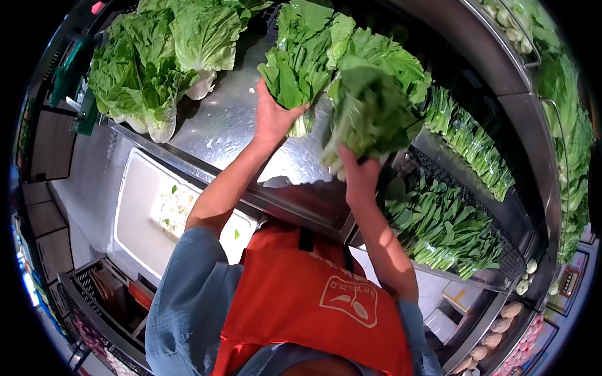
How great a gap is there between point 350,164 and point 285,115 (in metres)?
0.145

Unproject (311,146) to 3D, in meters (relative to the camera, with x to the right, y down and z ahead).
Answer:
(0.025, -0.103, 0.476)

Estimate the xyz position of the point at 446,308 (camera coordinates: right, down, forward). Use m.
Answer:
(2.174, 1.825, 1.873)

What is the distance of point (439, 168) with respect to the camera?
45.9 centimetres

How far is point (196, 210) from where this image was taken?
0.321 m

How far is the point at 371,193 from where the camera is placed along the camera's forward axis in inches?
12.80

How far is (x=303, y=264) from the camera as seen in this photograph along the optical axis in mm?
260

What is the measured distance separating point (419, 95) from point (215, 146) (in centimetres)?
49.0

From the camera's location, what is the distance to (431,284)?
1.741m

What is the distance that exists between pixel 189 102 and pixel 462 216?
79.3 centimetres

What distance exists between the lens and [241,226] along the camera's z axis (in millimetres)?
580

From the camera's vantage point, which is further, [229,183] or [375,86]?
[229,183]

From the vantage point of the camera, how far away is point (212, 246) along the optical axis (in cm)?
27.1

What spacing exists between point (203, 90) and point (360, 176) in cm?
41.1

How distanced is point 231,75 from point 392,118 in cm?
43.4

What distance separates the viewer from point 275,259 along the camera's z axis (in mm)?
259

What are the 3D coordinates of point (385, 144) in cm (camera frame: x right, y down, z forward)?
(14.1, -7.4, 30.1)

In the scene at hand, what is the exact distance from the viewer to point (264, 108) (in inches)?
13.00

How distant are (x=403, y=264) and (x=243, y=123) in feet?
1.559
